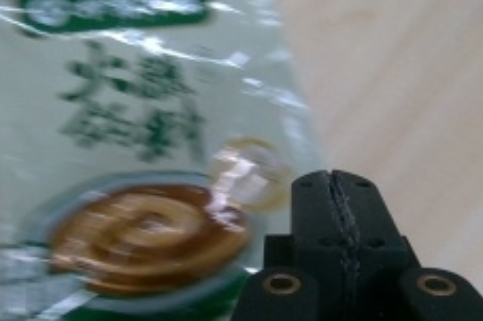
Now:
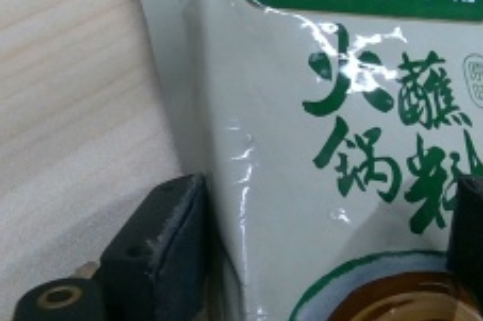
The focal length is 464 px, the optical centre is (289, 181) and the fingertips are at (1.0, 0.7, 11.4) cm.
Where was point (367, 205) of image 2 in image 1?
[106, 151]
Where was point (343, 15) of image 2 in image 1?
[95, 33]
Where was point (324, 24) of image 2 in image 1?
[78, 41]
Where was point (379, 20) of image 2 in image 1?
[123, 32]
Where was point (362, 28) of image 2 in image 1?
[109, 39]
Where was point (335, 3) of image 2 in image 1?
[89, 26]
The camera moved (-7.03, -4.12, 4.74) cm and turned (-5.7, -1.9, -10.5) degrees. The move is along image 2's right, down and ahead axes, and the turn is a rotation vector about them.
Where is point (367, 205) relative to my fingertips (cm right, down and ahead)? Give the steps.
Same point in image 1: (106, 151)
Lens distortion: small
Without the rotation = (106, 151) rotated by (5.7, 1.9, 10.5) degrees = (134, 73)
Disparity in x = 134 - 367 = -233 px
Pixels from centre = 134 - 289 = -155 px
Depth = (focal length * move right - pixels from centre * move ahead) / disparity = (464 * (-7.03) - (-155) * 4.74) / (-233) = (-3261.92 - (-734.7)) / (-233) = -2527.22 / (-233) = 10.8 cm
Right of the camera = (x - centre x) * depth / focal length = (367 - 289) * 10.8 / 464 = 1.8 cm
Down from the camera = (y - centre y) * depth / focal length = (205 - 181) * 10.8 / 464 = 0.6 cm
Offset = (right, down, depth) - fingertips = (1.8, 0.6, 10.8) - (1.0, 0.7, 11.4) = (0.8, -0.1, -0.6) cm
If I closed now, would that point be between the fingertips? yes
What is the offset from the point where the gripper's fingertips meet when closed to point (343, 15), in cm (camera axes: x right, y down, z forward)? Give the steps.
Same point in image 1: (95, 33)
Lens distortion: small
Without the rotation = (95, 33) rotated by (5.7, 1.9, 10.5) degrees = (140, -50)
Disparity in x = 140 - 343 = -203 px
Pixels from centre = 140 - 289 = -149 px
Depth = (focal length * move right - pixels from centre * move ahead) / disparity = (464 * (-7.03) - (-149) * 4.74) / (-203) = (-3261.92 - (-706.26)) / (-203) = -2555.66 / (-203) = 12.6 cm
Right of the camera = (x - centre x) * depth / focal length = (343 - 289) * 12.6 / 464 = 1.5 cm
Down from the camera = (y - centre y) * depth / focal length = (15 - 181) * 12.6 / 464 = -4.5 cm
Offset = (right, down, depth) - fingertips = (1.5, -4.5, 12.6) - (1.0, 0.7, 11.4) = (0.5, -5.2, 1.2) cm
If I closed now, would that point be between the fingertips? no
